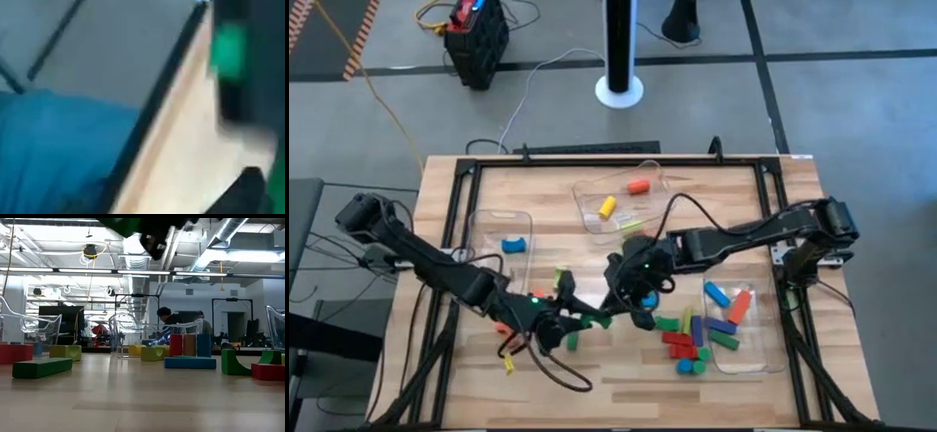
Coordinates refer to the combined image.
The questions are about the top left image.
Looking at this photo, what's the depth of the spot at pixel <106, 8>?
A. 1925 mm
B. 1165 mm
A. 1925 mm
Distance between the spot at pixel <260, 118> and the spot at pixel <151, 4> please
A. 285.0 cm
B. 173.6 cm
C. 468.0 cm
B. 173.6 cm
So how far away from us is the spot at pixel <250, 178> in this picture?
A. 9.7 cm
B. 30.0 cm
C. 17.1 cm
A. 9.7 cm
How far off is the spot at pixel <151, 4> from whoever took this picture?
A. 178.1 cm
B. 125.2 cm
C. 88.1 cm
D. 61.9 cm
A. 178.1 cm
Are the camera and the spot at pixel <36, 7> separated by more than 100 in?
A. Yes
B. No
B. No
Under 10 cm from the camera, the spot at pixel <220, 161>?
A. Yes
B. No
B. No
